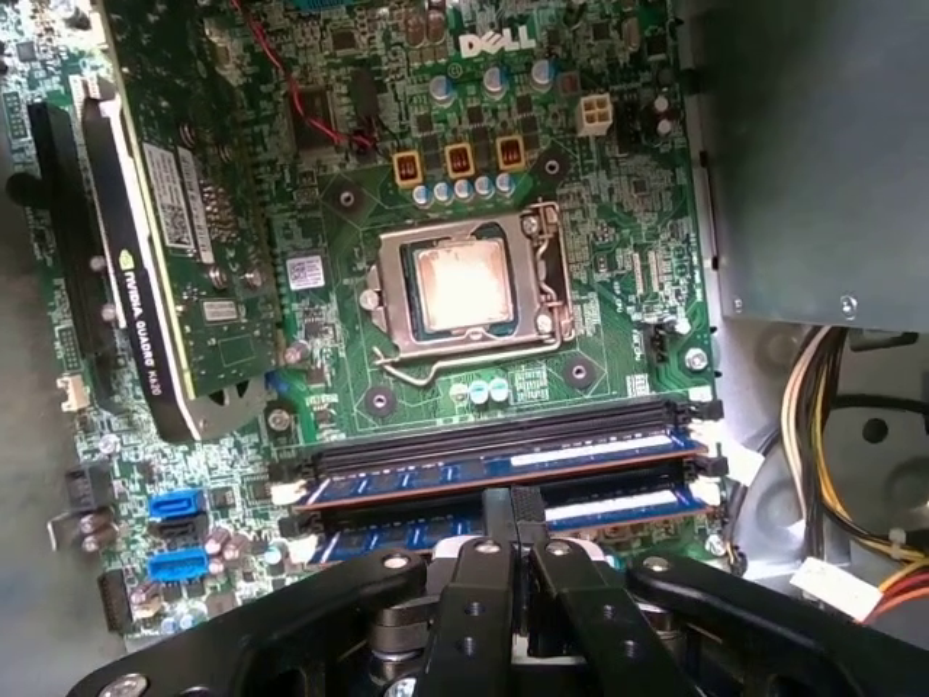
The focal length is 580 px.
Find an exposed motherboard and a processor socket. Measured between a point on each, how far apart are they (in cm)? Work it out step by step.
Exposed motherboard: pixel (369, 257), depth ≈ 21.0 cm
Processor socket: pixel (469, 291), depth ≈ 20.6 cm
Offset in the image plane ≈ 3.9 cm
Depth offset = 21.0 - 20.6 = 0.4 cm
Straight-line distance = √(offset in the image plane² + depth offset²) = √(3.9² + 0.4²) = 3.9 cm
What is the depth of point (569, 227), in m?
0.21
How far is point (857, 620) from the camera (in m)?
0.19
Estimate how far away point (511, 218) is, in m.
0.20
